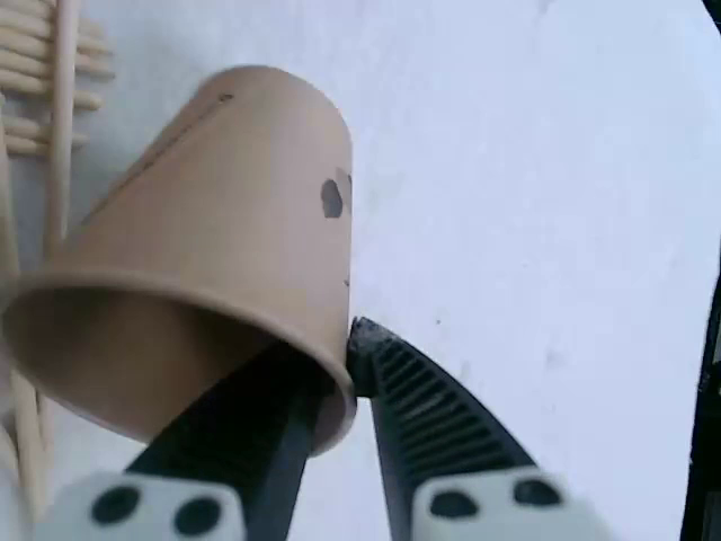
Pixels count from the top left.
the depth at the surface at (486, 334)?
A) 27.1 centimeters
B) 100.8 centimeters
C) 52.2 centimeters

A) 27.1 centimeters

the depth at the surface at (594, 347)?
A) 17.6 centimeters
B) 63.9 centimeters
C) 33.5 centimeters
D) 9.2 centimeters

C) 33.5 centimeters

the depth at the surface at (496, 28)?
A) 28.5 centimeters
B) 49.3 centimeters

A) 28.5 centimeters

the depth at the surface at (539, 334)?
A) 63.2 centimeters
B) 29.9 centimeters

B) 29.9 centimeters

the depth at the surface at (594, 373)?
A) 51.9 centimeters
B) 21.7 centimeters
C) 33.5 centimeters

C) 33.5 centimeters

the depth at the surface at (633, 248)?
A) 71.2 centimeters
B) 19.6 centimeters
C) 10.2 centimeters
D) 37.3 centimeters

D) 37.3 centimeters

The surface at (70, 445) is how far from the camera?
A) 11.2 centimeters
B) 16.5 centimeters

B) 16.5 centimeters

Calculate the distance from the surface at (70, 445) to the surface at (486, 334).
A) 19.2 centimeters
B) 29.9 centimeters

A) 19.2 centimeters

